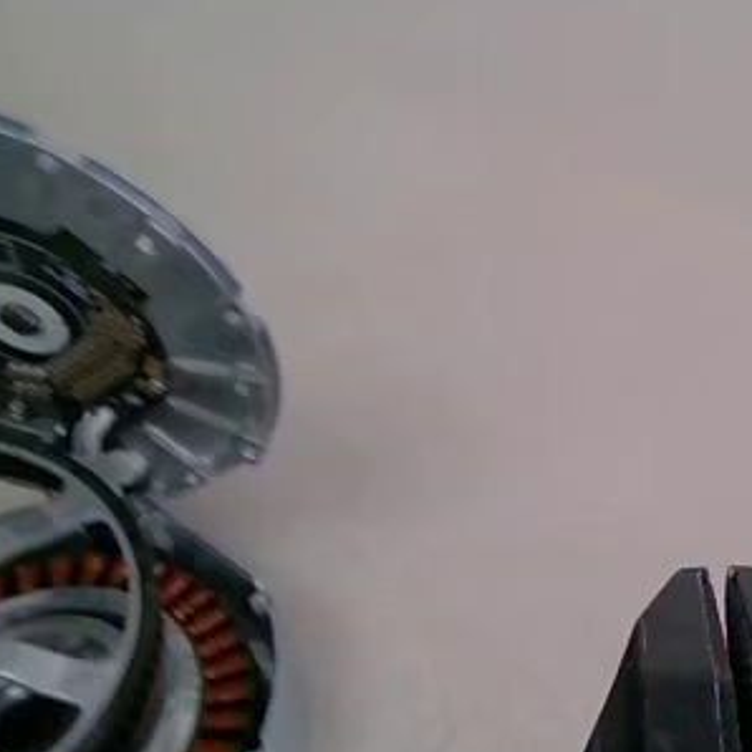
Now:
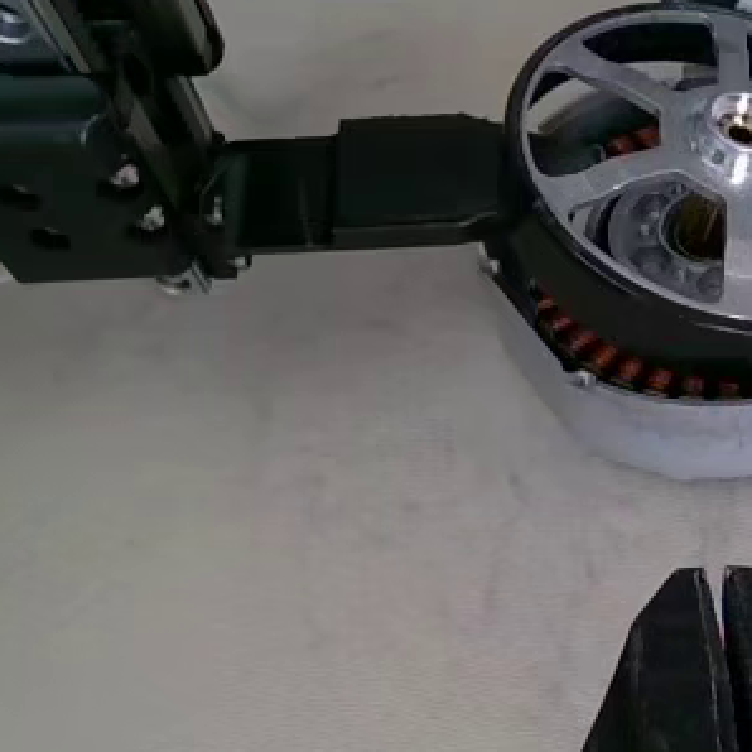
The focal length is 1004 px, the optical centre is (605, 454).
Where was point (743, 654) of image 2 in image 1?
on the gripper
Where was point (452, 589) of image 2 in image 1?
out of view
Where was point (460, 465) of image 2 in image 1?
out of view
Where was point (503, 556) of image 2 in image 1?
out of view
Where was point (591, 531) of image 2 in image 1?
out of view
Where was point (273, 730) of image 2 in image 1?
out of view
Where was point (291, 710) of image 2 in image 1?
out of view
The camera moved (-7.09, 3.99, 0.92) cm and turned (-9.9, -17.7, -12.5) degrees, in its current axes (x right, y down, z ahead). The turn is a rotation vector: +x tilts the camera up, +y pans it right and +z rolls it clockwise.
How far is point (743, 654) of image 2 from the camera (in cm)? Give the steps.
In image 1: it moves with the camera, so can't triangulate
Estimated depth ≈ 8.1 cm
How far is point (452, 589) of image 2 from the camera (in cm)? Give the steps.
In image 1: out of view, so can't triangulate
Estimated depth ≈ 18.9 cm
